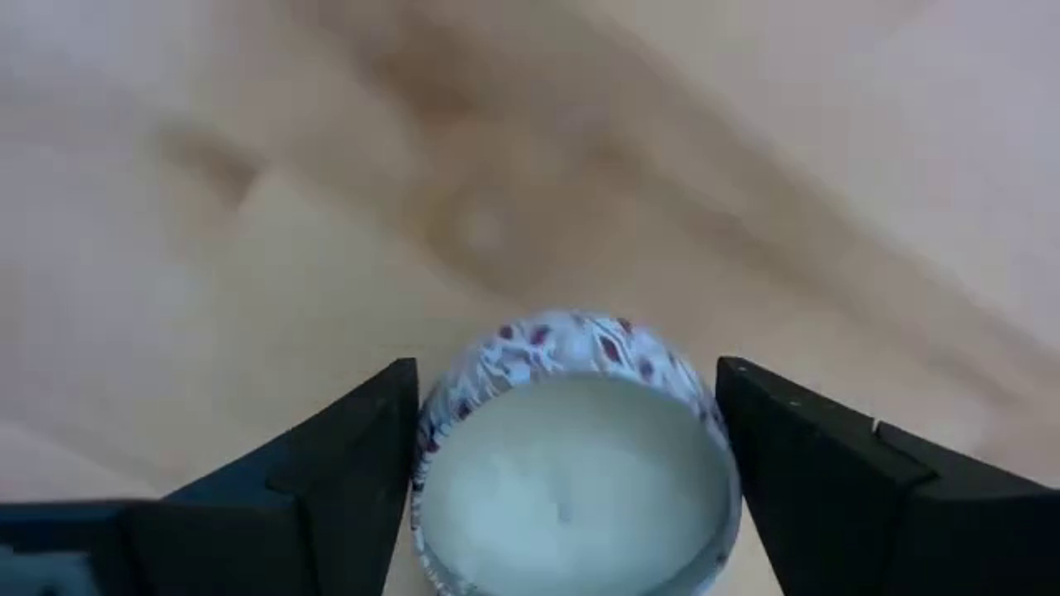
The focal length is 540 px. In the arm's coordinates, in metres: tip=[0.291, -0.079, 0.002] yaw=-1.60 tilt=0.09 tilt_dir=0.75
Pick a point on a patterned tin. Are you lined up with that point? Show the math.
Patterned tin: at (570, 456)
Spot straight below the gripper: (579, 390)
Offset right in the picture ≈ -0.002 m
Offset up in the picture ≈ -0.006 m
Picture right, in the arm's axes = (cos(yaw), sin(yaw)) = (cos(-1.60), sin(-1.60)) = (-0.029, -1.000)
Picture up, in the arm's axes = (-sin(yaw), cos(yaw)) = (1.000, -0.029)
Move = offset right * picture right + offset up * picture up = -0.002 * (-0.029, -1.000) + (-0.006) * (1.000, -0.029) = (-0.006, 0.002) m
Goal = tip + move = (0.291, -0.079) + (-0.006, 0.002) = (0.285, -0.077) m
Length of the move = sqrt((-0.006)^2 + 0.002^2) = 0.006 m
Lined up (within 0.02 m)? 0.006 < 0.02, so yes
